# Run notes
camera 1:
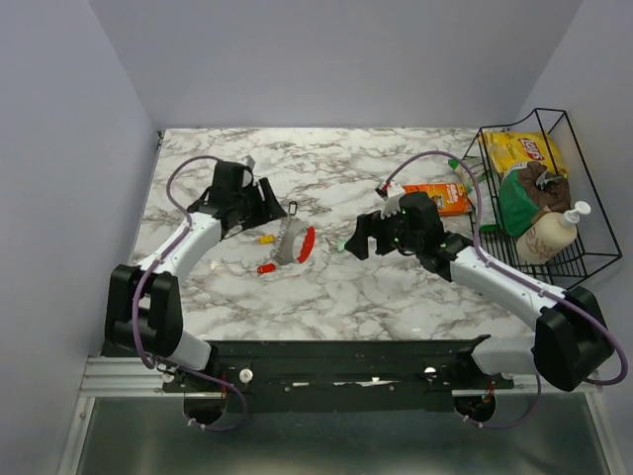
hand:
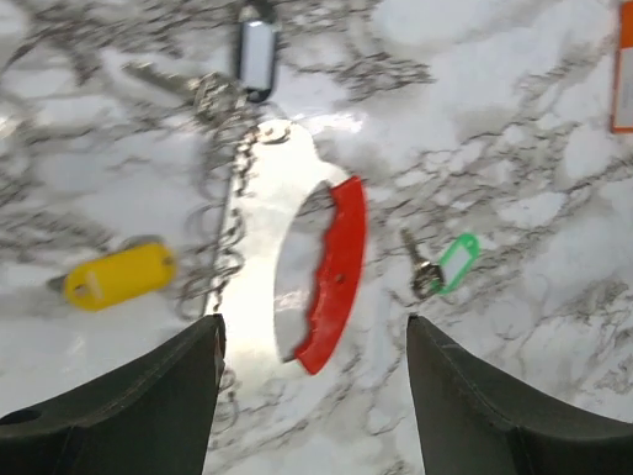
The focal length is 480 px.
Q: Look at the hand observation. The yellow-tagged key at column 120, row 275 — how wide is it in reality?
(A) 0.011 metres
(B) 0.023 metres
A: (B) 0.023 metres
